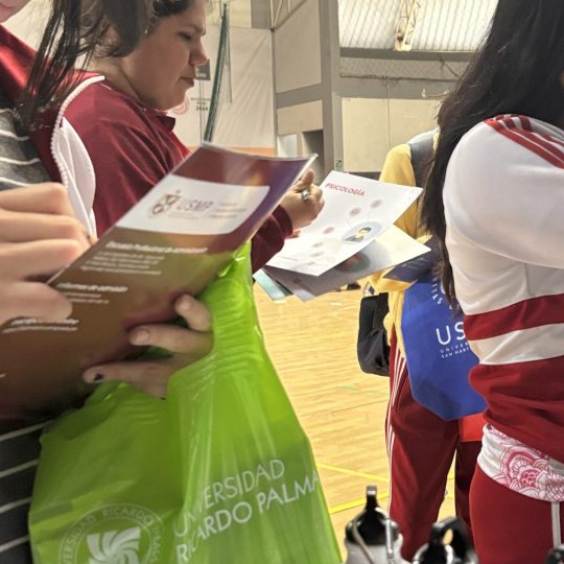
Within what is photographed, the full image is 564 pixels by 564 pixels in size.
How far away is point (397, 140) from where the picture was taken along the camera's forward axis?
17.6 meters

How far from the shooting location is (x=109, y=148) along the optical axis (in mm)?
1616

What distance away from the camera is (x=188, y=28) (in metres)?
1.98

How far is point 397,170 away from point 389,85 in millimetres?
15577

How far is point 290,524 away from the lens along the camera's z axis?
2.62ft

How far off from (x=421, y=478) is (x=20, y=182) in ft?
5.20

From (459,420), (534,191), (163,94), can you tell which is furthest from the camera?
(459,420)

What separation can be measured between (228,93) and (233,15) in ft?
4.12

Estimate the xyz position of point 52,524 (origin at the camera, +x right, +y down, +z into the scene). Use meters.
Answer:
(-0.17, 0.18, 0.77)

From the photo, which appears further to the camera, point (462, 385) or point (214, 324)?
point (462, 385)

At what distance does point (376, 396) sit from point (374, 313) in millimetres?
3240

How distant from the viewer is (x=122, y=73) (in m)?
1.86

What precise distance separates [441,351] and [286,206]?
88 cm

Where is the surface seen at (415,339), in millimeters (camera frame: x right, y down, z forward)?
(285, 124, 2199)

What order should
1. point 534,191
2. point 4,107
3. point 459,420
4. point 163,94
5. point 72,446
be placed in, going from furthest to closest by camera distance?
1. point 459,420
2. point 163,94
3. point 534,191
4. point 4,107
5. point 72,446

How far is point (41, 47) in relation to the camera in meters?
1.03

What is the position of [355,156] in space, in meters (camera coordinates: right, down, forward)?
(1.24, -2.10, 17.33)

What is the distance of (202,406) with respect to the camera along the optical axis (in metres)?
0.80

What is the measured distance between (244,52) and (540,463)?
14.7 m

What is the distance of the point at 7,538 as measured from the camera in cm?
87

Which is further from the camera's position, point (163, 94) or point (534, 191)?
point (163, 94)

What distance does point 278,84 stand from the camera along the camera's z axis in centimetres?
1579

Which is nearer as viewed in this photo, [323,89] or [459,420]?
[459,420]
